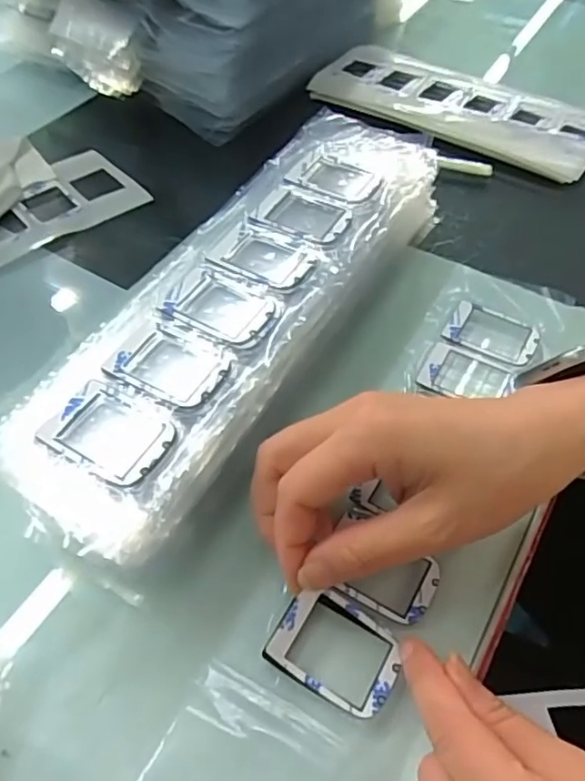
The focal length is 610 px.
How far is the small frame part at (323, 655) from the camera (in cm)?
24.7
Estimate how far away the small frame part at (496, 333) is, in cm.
36.0
